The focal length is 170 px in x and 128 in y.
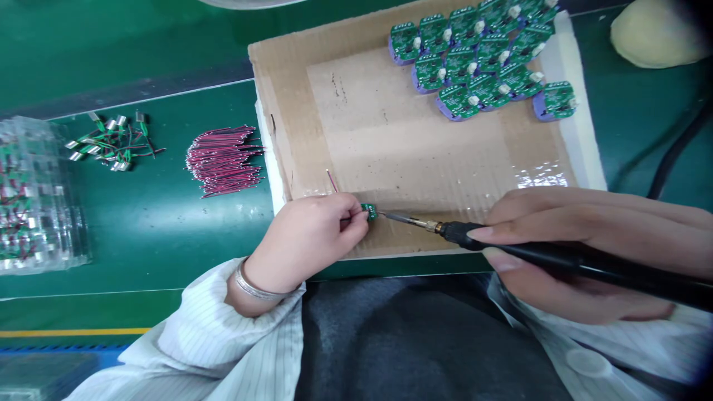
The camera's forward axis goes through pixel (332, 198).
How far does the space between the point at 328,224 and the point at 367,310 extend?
0.13 metres

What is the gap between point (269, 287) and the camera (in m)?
0.13

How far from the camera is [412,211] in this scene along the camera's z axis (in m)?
0.20

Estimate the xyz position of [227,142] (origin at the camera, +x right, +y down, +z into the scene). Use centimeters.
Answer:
(-13.1, -9.2, 21.6)

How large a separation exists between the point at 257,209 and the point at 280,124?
0.479ft

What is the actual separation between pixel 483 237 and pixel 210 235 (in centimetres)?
29.1

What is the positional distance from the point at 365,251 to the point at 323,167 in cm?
14.1

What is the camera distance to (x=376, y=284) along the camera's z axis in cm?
19.5

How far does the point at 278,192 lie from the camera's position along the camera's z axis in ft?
0.72

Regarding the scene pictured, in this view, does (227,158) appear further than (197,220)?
No

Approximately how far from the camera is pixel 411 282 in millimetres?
217

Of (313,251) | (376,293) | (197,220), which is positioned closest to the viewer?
(313,251)

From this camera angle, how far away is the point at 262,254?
0.14 meters

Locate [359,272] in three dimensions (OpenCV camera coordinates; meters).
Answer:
(0.032, 0.122, 0.214)

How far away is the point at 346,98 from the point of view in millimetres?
205

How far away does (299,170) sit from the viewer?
21.4cm

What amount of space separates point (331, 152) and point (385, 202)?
101 millimetres

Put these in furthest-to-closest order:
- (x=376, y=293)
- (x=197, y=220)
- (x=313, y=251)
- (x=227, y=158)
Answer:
(x=197, y=220)
(x=227, y=158)
(x=376, y=293)
(x=313, y=251)

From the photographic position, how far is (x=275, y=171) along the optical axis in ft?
0.72

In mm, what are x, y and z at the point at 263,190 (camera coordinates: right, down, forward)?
(-91, -13, 228)

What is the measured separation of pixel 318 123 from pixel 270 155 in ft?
0.26

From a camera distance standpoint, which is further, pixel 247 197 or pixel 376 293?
pixel 247 197

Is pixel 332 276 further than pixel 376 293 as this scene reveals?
Yes
